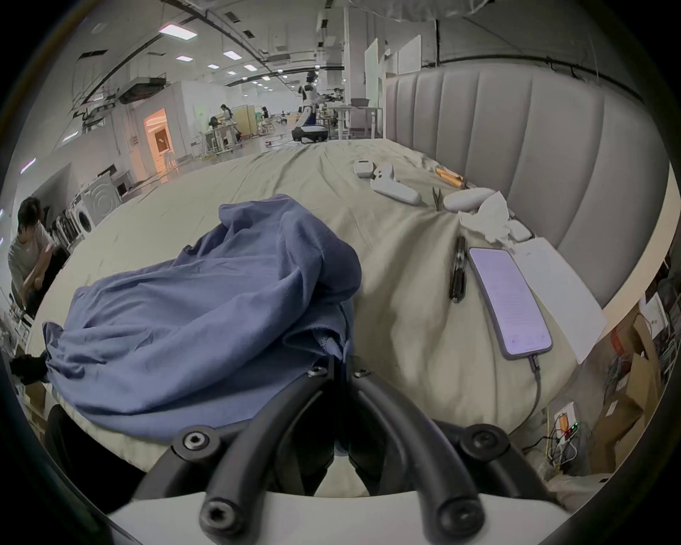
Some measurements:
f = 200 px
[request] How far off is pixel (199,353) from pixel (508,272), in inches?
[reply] They're about 14.0 in apart.
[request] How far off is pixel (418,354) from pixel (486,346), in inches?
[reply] They're about 2.9 in apart.
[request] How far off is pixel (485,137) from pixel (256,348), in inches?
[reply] They're about 23.4 in apart.
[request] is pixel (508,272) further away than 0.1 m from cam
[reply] Yes
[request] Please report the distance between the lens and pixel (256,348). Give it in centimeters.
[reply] The depth is 12.8 cm.
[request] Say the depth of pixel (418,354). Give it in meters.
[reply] Roughly 0.157 m from the viewpoint.
